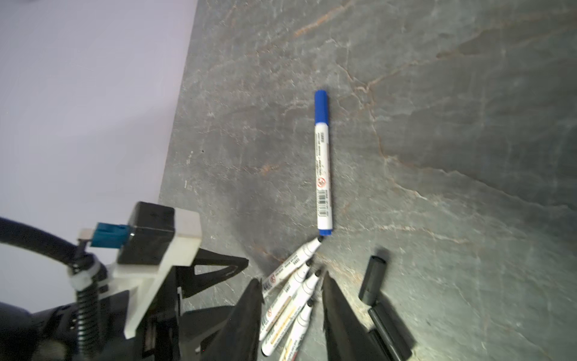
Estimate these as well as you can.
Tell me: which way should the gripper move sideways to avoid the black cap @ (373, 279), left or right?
left
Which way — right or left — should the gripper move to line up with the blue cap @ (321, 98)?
right
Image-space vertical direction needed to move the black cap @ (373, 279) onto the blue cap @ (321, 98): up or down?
up
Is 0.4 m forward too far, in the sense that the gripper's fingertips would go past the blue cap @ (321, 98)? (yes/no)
yes
